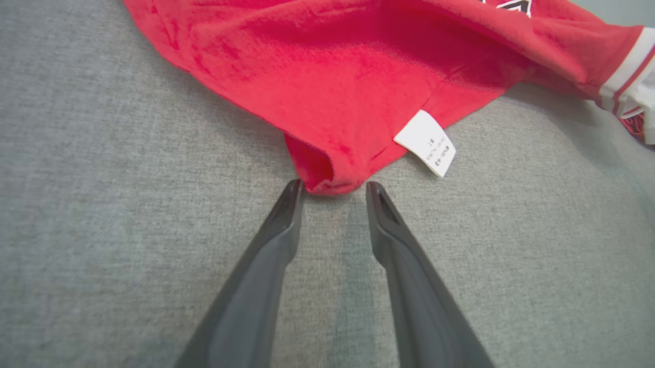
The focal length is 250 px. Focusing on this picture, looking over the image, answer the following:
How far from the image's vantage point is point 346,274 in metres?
0.095

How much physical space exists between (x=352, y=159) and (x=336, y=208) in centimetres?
2.1

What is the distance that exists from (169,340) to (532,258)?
0.165 meters

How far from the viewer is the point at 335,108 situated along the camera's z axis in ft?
0.393

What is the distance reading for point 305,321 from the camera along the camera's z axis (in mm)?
85

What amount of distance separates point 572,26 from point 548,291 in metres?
0.190

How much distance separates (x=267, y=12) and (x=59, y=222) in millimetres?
115

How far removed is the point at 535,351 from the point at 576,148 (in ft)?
0.545

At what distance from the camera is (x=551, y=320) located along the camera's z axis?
0.119 m

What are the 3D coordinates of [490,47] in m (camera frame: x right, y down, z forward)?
(0.112, -0.089, 0.167)

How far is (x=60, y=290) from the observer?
0.067m

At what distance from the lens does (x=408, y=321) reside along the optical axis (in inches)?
2.37

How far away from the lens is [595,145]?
207 mm

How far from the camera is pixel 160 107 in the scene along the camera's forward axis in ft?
0.317

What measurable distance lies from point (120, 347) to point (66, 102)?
8.6 centimetres

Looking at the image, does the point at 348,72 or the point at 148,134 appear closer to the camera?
the point at 148,134

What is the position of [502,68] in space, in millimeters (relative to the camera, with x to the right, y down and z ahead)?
(128, -79, 180)

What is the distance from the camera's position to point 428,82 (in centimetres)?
15.3

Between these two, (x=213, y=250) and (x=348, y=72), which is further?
(x=348, y=72)

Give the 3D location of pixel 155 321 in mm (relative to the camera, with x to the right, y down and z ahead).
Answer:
(-51, 43, 72)

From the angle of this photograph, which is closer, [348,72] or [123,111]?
[123,111]
